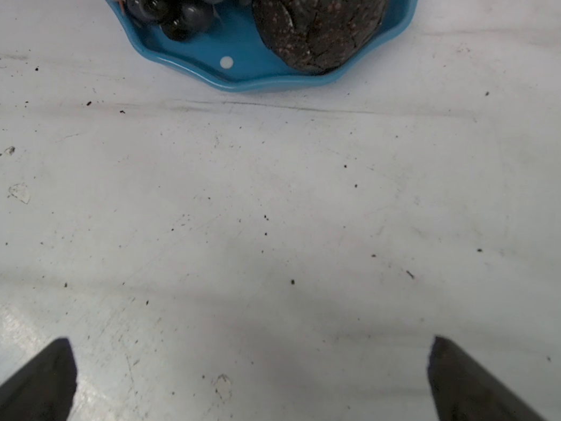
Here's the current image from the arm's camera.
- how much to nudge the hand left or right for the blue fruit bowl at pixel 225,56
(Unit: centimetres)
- 1.6 cm left or so.
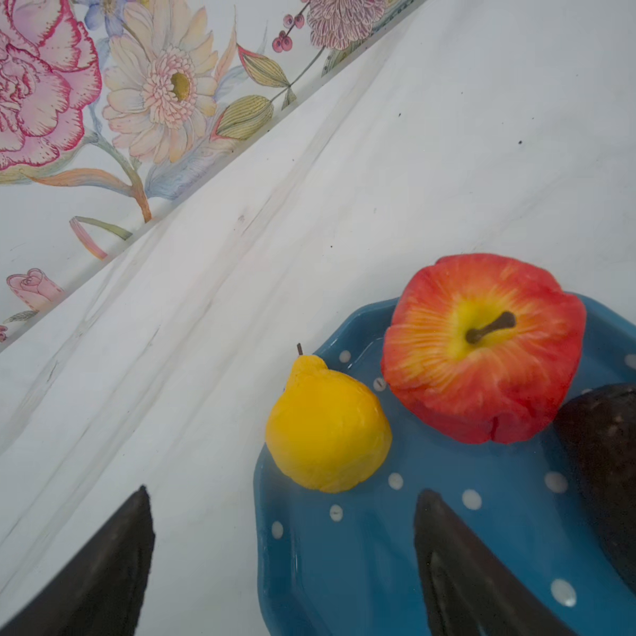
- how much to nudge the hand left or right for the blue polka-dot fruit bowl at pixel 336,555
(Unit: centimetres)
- 2.5 cm right or so.
